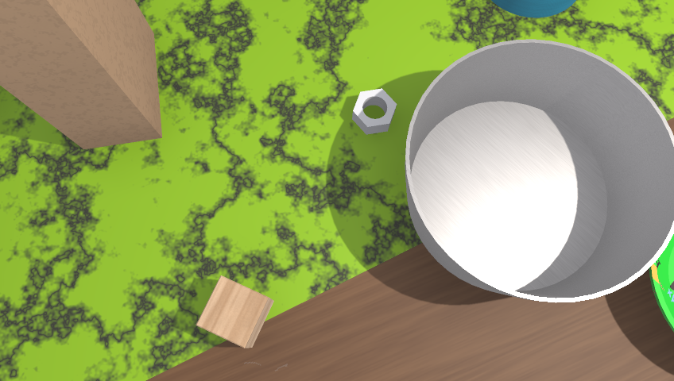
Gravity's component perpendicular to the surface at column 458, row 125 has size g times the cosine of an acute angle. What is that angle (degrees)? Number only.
0

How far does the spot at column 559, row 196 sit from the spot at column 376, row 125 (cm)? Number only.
12.7

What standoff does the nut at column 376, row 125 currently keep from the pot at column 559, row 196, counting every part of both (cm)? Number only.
2.1

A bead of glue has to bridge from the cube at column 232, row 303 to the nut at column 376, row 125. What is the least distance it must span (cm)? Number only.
12.5

